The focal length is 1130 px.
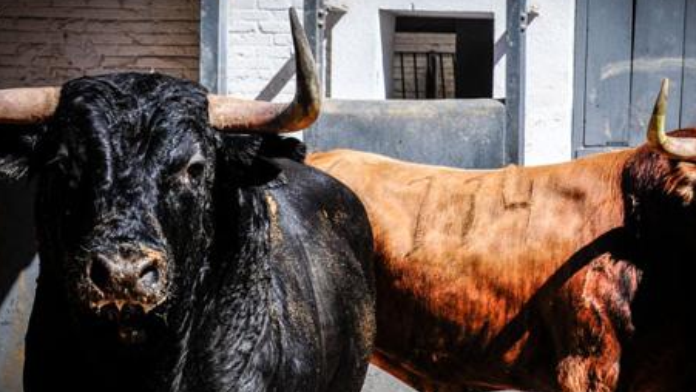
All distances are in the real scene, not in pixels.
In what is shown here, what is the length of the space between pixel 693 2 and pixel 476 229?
2706mm

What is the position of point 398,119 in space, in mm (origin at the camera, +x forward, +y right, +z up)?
(7015, 316, 473)

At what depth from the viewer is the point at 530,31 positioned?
7.17 meters

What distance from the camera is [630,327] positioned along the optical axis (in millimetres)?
4701

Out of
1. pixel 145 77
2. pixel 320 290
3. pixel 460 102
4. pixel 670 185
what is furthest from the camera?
pixel 460 102

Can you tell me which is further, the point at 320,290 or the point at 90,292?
the point at 320,290

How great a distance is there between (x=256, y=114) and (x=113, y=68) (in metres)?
5.00

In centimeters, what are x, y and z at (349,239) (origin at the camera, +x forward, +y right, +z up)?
(445, 1, -17)

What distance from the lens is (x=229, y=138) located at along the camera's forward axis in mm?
3232

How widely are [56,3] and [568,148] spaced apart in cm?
375

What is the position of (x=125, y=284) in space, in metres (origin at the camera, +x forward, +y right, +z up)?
(2.56, -0.50, -0.20)

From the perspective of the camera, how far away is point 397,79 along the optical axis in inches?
718

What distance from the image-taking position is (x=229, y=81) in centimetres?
755

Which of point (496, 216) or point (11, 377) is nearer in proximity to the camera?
point (496, 216)

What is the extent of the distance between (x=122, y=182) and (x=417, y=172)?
309 centimetres

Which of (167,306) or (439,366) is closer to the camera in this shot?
(167,306)

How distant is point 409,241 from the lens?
5340 mm

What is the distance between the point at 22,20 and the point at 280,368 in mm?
5570

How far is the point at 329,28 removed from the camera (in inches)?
292

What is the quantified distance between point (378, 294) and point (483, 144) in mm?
1812

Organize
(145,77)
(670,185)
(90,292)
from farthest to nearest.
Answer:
1. (670,185)
2. (145,77)
3. (90,292)

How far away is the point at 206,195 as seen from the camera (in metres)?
3.01

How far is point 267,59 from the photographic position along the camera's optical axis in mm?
7517
